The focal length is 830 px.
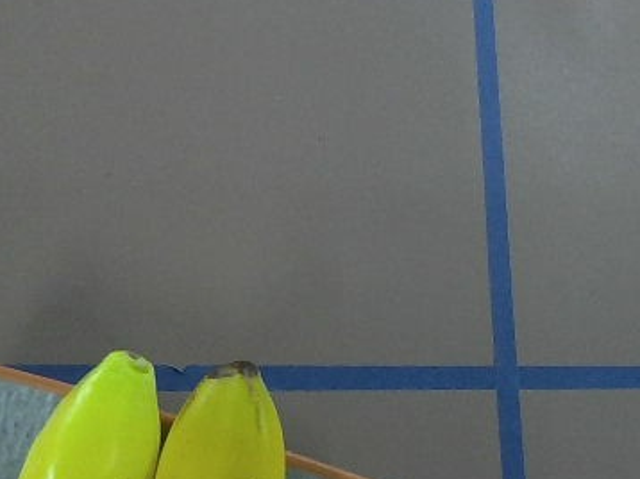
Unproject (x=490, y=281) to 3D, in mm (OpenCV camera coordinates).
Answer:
(75, 18, 359)

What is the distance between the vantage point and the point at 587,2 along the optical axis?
0.410 m

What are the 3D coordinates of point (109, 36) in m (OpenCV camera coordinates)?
(-0.089, -0.086, 0.370)

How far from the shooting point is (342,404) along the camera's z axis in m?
0.334

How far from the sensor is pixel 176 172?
1.165ft

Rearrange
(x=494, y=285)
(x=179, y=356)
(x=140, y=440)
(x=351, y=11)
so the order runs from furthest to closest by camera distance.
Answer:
(x=351, y=11), (x=494, y=285), (x=179, y=356), (x=140, y=440)

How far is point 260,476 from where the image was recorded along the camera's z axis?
0.231 metres

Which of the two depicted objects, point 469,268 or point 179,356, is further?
point 469,268

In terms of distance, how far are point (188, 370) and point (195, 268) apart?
0.041 m

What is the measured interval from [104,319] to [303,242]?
3.31 inches

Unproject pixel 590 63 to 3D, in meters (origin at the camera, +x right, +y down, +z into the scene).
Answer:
(0.133, -0.087, 0.399)

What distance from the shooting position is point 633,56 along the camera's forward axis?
404 millimetres

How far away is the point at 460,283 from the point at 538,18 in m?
0.144

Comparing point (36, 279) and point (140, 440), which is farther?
point (36, 279)

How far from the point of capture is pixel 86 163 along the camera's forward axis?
1.152ft

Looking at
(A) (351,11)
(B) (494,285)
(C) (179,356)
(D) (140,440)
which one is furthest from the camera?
(A) (351,11)

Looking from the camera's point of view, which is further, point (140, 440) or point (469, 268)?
point (469, 268)

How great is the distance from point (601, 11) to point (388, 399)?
226mm

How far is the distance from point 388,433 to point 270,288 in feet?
0.250

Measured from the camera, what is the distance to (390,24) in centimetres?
39.1

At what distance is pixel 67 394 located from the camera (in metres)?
0.263

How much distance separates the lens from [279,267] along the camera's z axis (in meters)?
0.349

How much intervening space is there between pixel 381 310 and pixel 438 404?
1.82 inches
